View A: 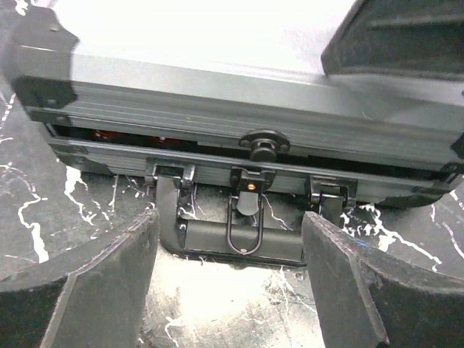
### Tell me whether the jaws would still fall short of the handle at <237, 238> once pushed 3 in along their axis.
nope

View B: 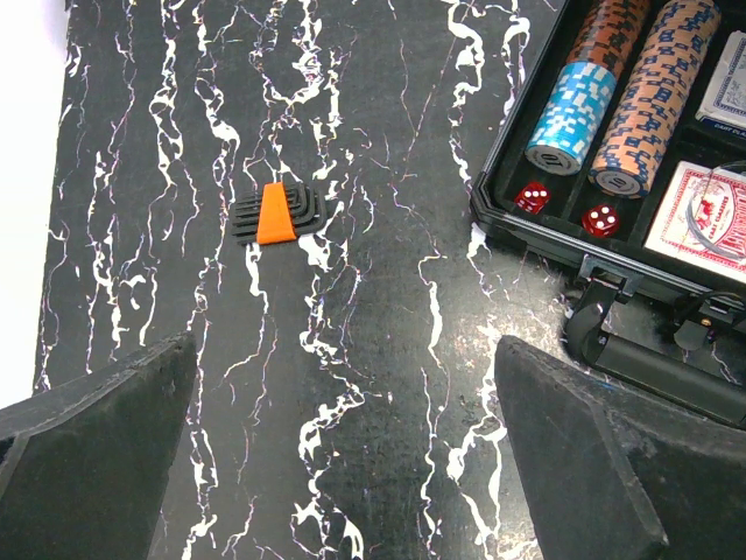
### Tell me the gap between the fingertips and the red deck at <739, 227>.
Straight-line range from the fingertips to the red deck at <739, 227>: 11.7 in.

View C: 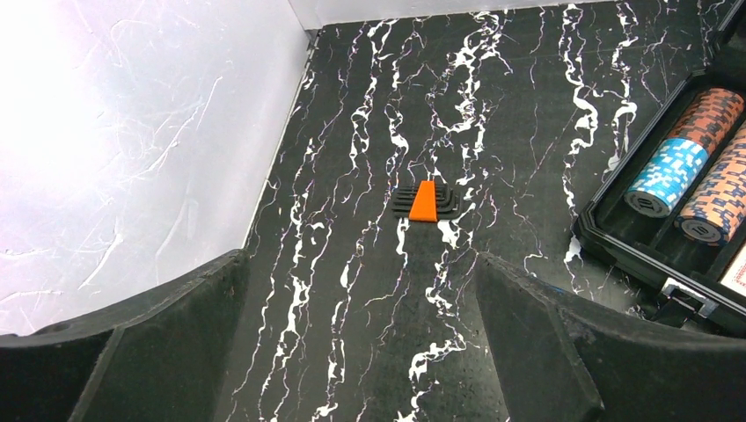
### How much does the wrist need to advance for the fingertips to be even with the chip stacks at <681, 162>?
Only counting the approach direction, the chip stacks at <681, 162> is forward of the fingertip plane by 6.8 in.

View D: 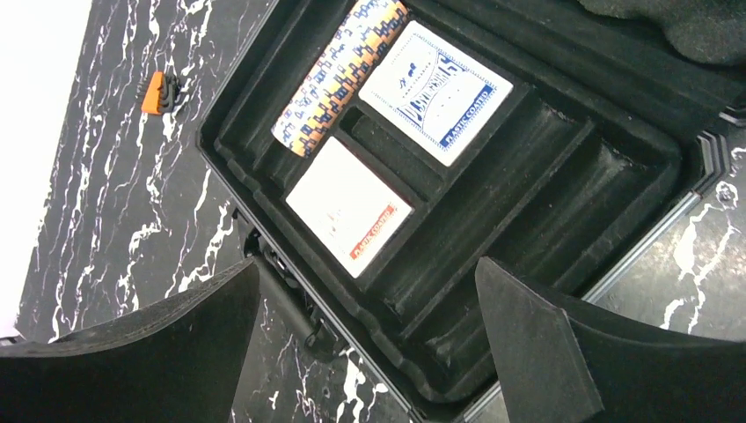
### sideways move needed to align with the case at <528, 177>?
The left/right gap between the gripper fingers and the case at <528, 177> measures 4.0 in right.

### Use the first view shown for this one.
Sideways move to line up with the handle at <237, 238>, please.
To line the gripper up with the handle at <237, 238>, it needs to move 0.2 in right.

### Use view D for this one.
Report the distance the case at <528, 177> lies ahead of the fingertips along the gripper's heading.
The axial distance from the jaws to the case at <528, 177> is 3.6 in.

